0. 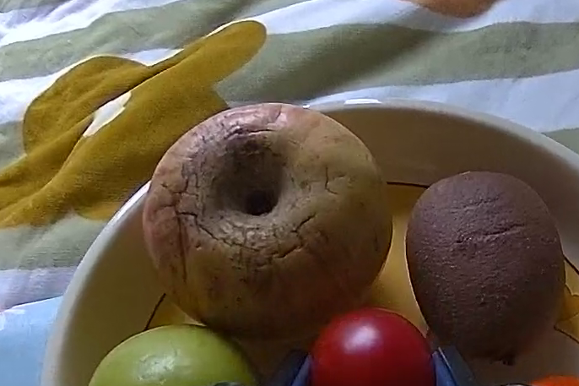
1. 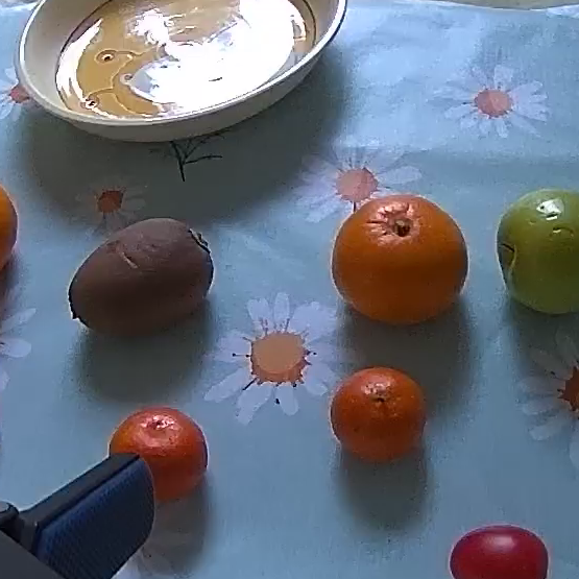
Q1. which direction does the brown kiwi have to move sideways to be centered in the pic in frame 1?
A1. Right

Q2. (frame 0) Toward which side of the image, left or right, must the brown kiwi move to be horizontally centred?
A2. Left

